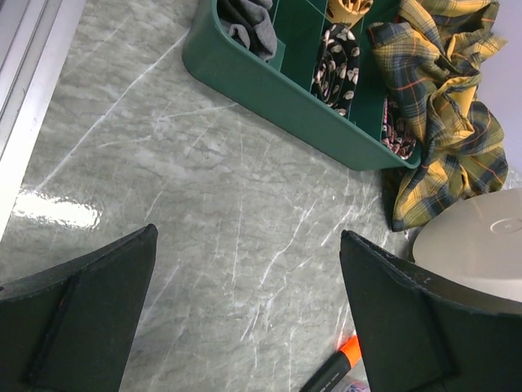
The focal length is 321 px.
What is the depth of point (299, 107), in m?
0.32
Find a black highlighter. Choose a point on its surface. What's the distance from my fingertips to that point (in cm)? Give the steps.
Where the fingertips would meet: at (247, 235), depth ≈ 14.9 cm
Black highlighter: at (333, 371), depth ≈ 36.8 cm
Forward = object depth - fingertip depth = 36.8 - 14.9 = 21.9 cm
Right of the fingertips ≈ 9.2 cm
Down from the fingertips ≈ 18.4 cm
Distance = √(forward² + right² + down²) = √(21.9² + 9.2² + 18.4²) = 30.0 cm
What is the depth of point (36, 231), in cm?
23.2
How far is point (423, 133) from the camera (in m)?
0.39
